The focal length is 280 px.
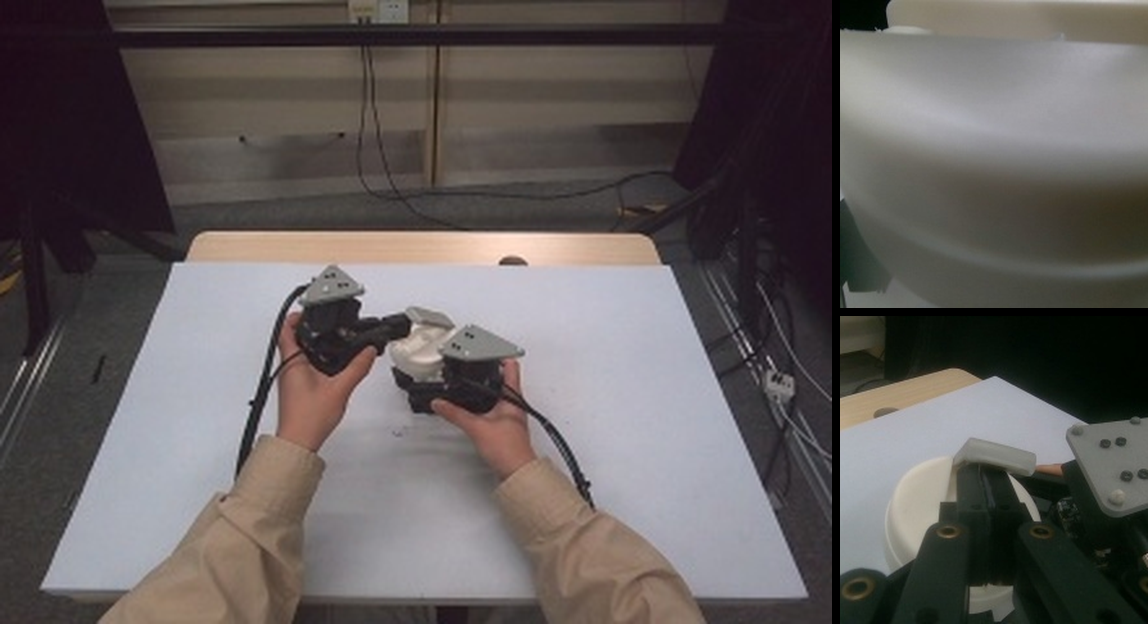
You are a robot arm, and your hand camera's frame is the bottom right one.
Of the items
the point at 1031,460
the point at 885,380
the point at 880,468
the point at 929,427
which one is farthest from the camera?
the point at 885,380

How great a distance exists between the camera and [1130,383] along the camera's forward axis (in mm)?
663

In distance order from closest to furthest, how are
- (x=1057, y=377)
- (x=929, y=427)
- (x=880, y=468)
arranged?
(x=880, y=468) < (x=929, y=427) < (x=1057, y=377)

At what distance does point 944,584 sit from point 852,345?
1.847m

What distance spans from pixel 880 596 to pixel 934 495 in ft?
0.279

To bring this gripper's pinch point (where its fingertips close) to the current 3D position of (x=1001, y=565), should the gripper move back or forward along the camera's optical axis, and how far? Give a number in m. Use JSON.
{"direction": "back", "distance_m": 0.031}

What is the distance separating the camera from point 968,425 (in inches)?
16.36

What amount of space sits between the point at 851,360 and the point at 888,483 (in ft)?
6.627

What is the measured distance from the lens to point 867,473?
29.3 cm

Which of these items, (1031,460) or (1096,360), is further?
(1096,360)

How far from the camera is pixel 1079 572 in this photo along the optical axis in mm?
61

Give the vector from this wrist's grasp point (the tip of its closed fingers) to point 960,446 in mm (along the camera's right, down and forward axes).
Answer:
(-39, -39, 259)

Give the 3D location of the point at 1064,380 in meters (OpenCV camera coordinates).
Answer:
(0.173, -0.226, 0.739)

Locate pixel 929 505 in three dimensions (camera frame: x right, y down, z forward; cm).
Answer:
(-3.2, 1.7, 13.3)

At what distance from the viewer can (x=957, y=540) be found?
2.70 inches

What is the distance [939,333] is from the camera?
3.887 feet

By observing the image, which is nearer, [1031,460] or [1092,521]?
[1031,460]

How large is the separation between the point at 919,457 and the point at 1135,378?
538 mm

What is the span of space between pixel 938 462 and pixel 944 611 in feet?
0.378

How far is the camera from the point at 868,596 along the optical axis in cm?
5.2

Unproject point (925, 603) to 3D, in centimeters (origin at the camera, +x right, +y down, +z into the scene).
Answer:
(-1.3, 2.4, 4.9)

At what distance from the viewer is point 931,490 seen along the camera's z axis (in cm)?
13.9

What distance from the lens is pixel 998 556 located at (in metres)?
0.083

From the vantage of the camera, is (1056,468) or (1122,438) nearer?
(1122,438)

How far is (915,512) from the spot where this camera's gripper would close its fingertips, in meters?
0.035

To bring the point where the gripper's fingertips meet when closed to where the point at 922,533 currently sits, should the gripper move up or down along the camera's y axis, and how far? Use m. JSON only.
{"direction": "down", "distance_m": 0.021}

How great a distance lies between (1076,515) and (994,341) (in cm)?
79.9
